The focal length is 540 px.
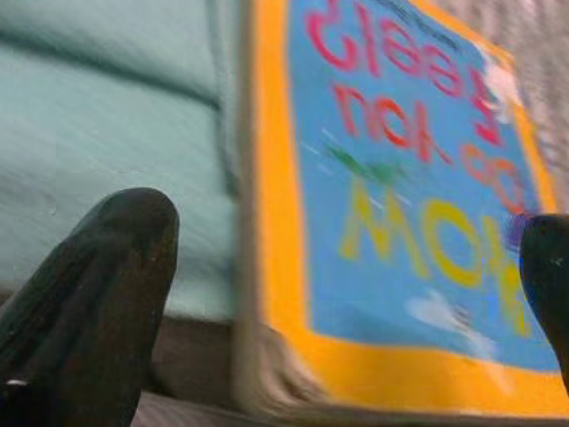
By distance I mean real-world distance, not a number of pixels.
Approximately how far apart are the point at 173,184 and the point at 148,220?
0.041 m

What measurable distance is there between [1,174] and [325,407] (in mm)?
82

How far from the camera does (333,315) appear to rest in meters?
0.130

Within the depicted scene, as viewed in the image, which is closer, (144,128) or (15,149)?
(15,149)

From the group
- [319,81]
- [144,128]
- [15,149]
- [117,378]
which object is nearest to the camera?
[117,378]

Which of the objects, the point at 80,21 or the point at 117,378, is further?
the point at 80,21

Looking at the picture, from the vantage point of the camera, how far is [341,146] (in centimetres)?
15.5

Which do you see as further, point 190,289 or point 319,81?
point 319,81

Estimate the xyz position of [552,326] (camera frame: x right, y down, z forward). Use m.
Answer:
(0.046, 0.019, 0.090)

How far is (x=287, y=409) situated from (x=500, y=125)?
0.160 m

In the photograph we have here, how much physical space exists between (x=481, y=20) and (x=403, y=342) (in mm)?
187

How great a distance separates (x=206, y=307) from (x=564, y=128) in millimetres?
220

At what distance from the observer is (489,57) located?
9.65 inches

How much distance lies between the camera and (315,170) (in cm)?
14.6

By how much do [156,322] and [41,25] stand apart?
69 millimetres

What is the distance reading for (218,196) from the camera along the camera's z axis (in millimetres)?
132

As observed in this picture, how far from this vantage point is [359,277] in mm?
139

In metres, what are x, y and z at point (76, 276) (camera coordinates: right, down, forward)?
(-0.026, 0.008, 0.070)

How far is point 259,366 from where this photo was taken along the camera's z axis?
0.120m

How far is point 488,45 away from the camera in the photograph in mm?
249

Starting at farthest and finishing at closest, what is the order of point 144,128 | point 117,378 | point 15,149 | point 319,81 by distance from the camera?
point 319,81 > point 144,128 > point 15,149 > point 117,378

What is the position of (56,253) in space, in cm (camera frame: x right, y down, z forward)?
(-3.1, 0.5, 7.7)

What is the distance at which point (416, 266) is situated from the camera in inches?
6.05
